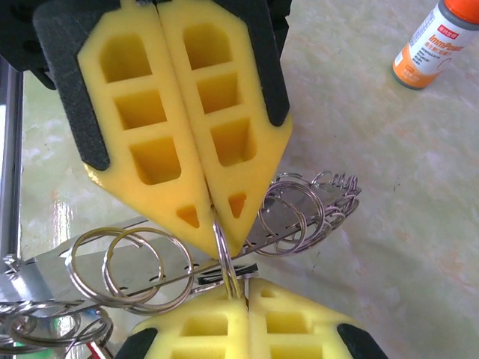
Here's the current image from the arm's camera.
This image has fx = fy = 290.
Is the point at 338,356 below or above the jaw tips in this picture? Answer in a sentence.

The point at 338,356 appears below the jaw tips in the picture.

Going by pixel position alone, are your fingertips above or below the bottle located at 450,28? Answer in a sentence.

In the image, the fingertips are below the bottle located at 450,28.

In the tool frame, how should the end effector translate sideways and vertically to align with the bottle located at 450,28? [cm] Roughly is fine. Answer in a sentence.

The sideways and vertical offset from the gripper's axis to the bottle located at 450,28 is 21 centimeters right and 9 centimeters up.

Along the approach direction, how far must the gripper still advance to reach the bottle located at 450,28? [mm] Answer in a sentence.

Ignoring sideways offset, the bottle located at 450,28 is ahead of the fingertips along the approach axis by 258 millimeters.

